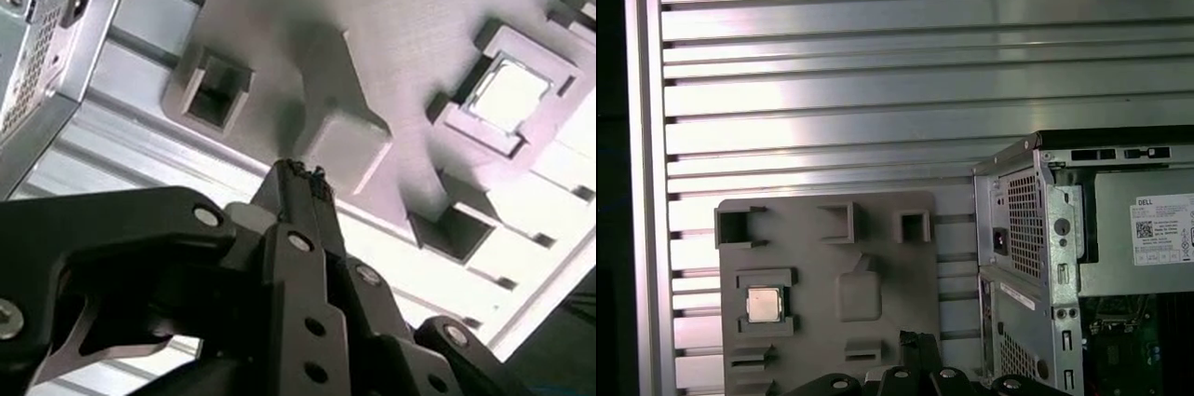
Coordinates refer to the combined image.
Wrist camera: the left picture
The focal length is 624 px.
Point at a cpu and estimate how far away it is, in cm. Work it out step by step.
Location: (511, 94)
Endpoints: (488, 121), (524, 67)
Apparent span = √((524 − 488)² + (121 − 67)²) = 65 px
Real span ≈ 3.4 cm
Distance from the camera = focal length × real span / apparent span = 624 × 3.4 / 65 = 32.6 cm
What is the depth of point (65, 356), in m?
0.10
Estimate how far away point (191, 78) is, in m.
0.32
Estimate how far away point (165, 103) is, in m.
0.37
